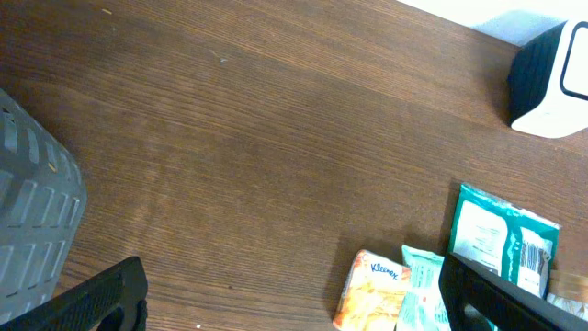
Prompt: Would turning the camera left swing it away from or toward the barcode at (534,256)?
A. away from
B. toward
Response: A.

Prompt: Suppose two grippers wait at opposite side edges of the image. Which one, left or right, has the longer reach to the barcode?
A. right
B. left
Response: B.

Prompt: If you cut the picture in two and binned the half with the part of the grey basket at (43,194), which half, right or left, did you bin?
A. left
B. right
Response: A.

